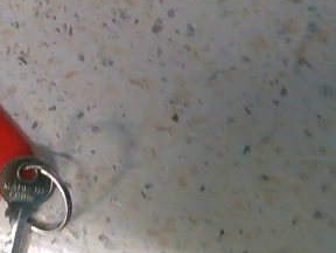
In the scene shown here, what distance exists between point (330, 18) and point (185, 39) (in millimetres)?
39

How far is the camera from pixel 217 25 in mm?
134

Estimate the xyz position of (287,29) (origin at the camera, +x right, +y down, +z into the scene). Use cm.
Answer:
(3.2, -2.7, 13.1)

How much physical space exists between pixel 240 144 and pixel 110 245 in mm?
50

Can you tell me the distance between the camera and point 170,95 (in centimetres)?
13.7

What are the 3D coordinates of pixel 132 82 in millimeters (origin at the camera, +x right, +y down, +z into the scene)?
(-11, -13, 139)

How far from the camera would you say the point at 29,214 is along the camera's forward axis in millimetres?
146

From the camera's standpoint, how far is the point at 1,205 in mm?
149

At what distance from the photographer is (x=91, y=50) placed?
0.464 ft

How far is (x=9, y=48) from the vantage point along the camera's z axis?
14.7cm

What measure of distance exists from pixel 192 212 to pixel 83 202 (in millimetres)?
34

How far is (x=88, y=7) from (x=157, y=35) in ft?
0.081

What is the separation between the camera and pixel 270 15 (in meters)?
0.132

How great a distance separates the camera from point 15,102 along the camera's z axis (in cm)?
14.7

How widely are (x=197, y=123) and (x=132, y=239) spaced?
0.041 m

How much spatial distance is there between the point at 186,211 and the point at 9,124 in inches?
2.48

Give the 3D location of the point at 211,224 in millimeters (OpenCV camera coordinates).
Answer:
(12, 28, 136)

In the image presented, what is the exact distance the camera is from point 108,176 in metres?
0.142
